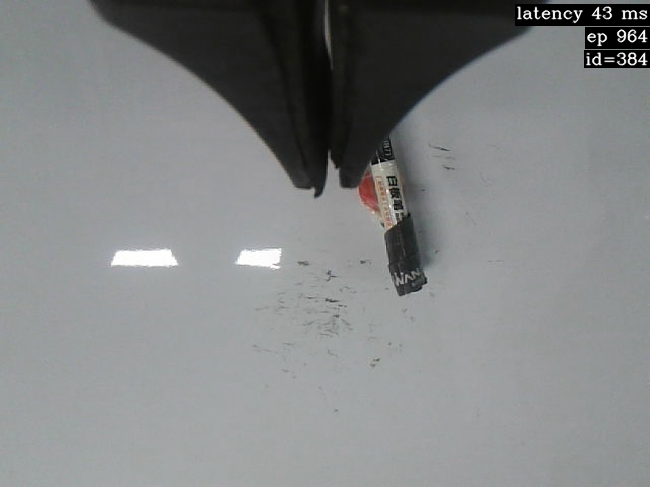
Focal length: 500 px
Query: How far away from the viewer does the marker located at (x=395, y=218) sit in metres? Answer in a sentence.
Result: The marker located at (x=395, y=218) sits 0.299 meters from the camera.
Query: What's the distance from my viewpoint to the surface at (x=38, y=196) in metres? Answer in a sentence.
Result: The surface at (x=38, y=196) lies at roughly 0.320 meters from the camera.
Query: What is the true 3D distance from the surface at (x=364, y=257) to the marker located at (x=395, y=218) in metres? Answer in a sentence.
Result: The real-world distance between the surface at (x=364, y=257) and the marker located at (x=395, y=218) is approximately 0.041 meters.
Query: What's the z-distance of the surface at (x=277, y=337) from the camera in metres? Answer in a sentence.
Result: In this image, the depth of the surface at (x=277, y=337) is roughly 0.331 meters.
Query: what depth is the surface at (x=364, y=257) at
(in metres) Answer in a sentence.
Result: From the lens, the surface at (x=364, y=257) is about 0.329 meters away.
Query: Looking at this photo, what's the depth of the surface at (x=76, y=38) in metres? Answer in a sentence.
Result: The surface at (x=76, y=38) sits 0.313 meters from the camera.
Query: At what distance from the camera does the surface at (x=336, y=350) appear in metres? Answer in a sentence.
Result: As far as I can tell, the surface at (x=336, y=350) is 0.332 meters from the camera.
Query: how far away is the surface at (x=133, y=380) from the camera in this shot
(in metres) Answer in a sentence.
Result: In camera coordinates, the surface at (x=133, y=380) has a depth of 0.333 meters.
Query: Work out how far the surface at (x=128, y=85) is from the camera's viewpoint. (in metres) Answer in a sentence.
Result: Looking through the camera, the surface at (x=128, y=85) is about 0.316 meters away.
